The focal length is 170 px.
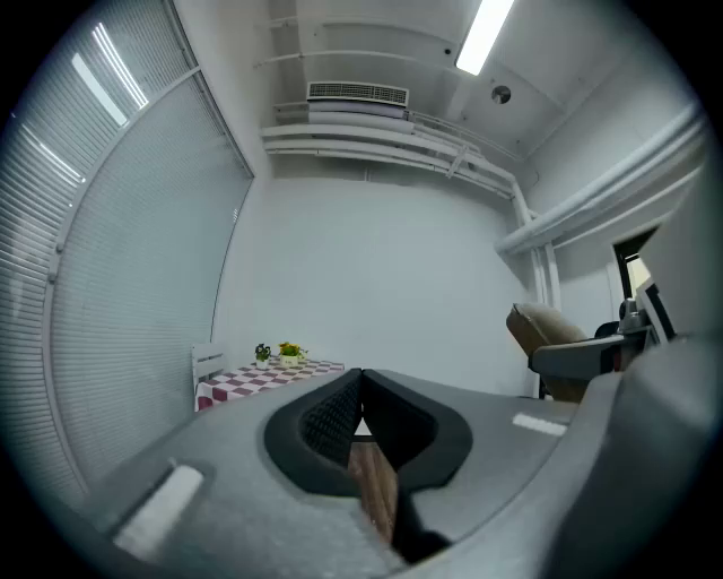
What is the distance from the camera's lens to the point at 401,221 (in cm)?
168.4

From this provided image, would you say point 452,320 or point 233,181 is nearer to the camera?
point 233,181

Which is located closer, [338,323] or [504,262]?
[338,323]

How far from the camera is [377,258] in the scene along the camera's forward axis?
1.57 meters

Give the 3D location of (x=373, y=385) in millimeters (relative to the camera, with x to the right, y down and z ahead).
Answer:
(7, 57, 94)

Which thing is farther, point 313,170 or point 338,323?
point 313,170

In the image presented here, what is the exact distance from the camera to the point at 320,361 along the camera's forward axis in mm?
1299

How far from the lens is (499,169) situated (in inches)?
53.26

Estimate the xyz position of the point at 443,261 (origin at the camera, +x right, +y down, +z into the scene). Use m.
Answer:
(0.836, -0.286, 1.649)

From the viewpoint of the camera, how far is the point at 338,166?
1744mm

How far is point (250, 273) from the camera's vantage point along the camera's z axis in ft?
4.61

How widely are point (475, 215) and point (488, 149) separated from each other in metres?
0.89

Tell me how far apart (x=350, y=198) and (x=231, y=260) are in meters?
1.29

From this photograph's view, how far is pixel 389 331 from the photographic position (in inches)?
57.37

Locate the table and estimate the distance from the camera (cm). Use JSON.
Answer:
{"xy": [266, 376], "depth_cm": 81.1}

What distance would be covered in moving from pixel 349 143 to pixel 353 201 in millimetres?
594

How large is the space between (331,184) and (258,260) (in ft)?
3.64

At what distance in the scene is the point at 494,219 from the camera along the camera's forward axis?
6.158ft
